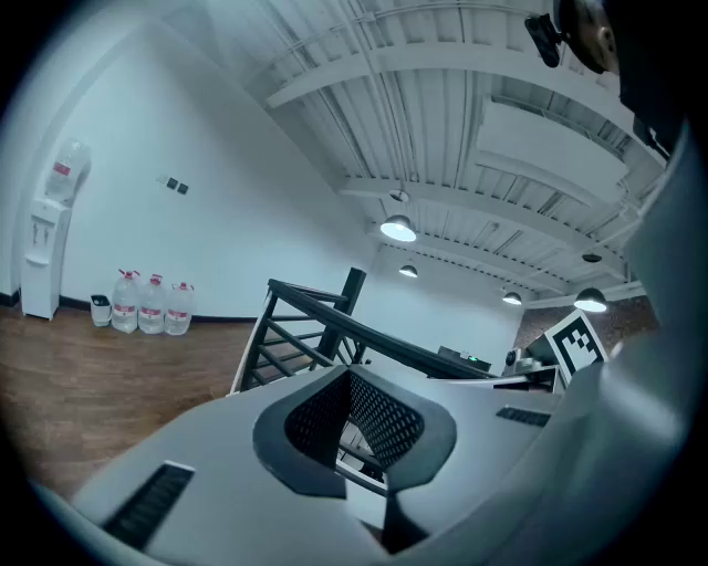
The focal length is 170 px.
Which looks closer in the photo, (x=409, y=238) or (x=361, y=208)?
(x=409, y=238)

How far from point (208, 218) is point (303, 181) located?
148.2 centimetres

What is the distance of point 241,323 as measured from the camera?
6.999 ft

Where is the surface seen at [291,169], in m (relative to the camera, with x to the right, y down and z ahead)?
(-0.864, -1.582, 2.025)

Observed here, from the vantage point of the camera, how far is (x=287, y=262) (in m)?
2.62

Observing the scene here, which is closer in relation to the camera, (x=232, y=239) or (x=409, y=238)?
(x=232, y=239)

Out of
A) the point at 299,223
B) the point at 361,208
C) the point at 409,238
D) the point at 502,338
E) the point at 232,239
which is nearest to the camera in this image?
the point at 232,239

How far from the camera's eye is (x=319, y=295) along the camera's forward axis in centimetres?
130.5

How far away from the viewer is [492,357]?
4732mm

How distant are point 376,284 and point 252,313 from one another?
500.4 centimetres

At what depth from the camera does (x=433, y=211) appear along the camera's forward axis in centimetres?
313.6

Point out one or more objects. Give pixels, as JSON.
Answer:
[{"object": "railing", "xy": [322, 322]}]

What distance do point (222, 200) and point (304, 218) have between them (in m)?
1.34

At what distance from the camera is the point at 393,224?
2045mm

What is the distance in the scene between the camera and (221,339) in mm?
1525

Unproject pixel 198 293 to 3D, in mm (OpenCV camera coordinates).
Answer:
(-1760, 141, 1503)

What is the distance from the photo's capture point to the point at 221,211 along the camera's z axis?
147.7 centimetres

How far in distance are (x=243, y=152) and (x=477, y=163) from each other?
259.9 cm
